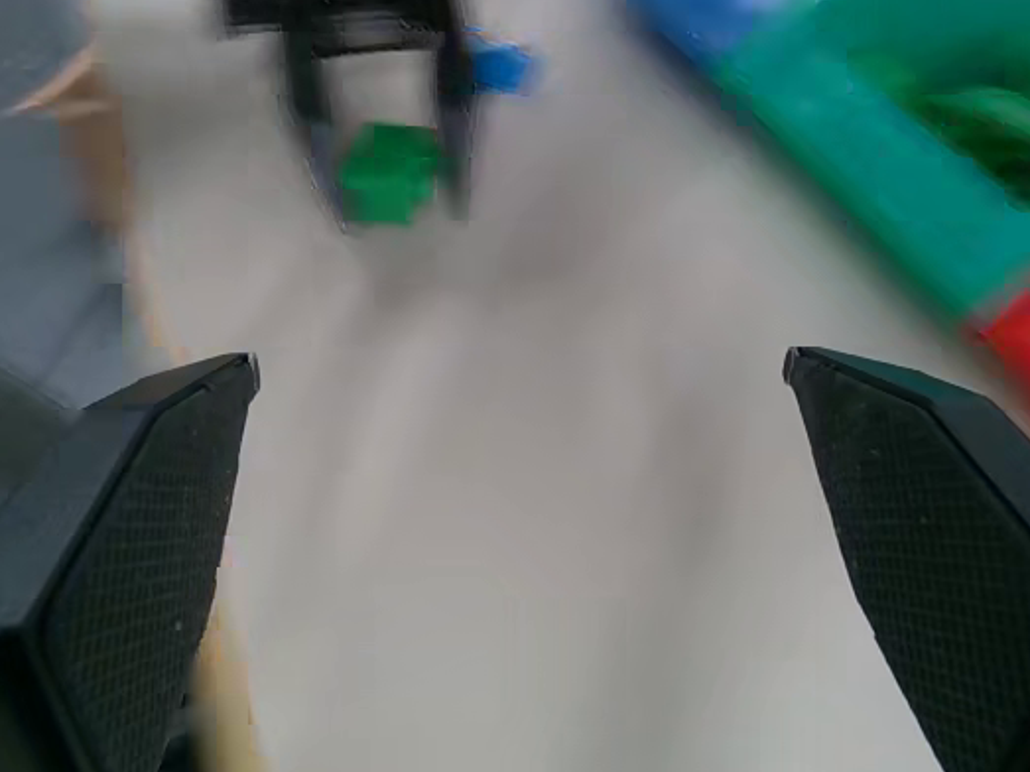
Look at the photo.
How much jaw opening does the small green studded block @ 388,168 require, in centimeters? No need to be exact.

3

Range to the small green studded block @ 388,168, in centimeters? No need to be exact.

23

